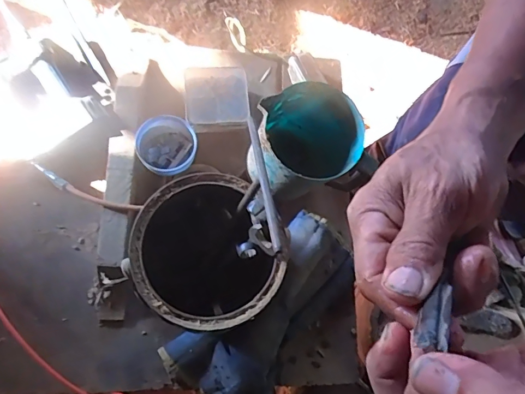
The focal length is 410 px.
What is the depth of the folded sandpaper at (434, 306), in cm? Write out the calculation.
Edge pixels: (444, 268), (435, 351)
Real span: about 3.6 cm
Apparent span = sqrt((444 - 435)^2 + (351 - 268)^2) = 83 px
Depth = focal length * real span / apparent span = 410 * 3.6 / 83 = 17.8 cm
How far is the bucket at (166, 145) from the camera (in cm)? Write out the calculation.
Edge pixels: (135, 145), (197, 145)
Real span: about 10.3 cm
Apparent span = 197 - 135 = 62 px
Depth = focal length * real span / apparent span = 410 * 10.3 / 62 = 68.1 cm
